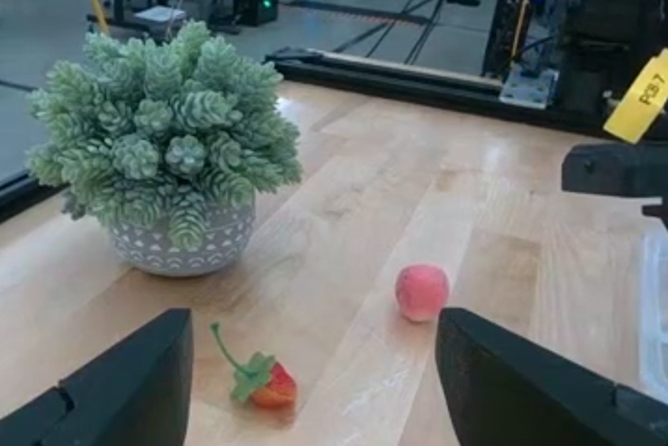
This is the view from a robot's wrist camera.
Query: Not the length, the width: how wide is the pink-red ball near (420, 288)?
Result: Maybe 29mm.
Query: Based on this photo, what's the distance between the strawberry near (267, 387) and the spiky green ball plant near (172, 135)?
Result: Somewhere around 134mm.
Query: the depth at the strawberry near (267, 387)?
Result: About 277mm.
Query: The spiky green ball plant near (172, 135) — depth?
Result: I'd estimate 309mm.
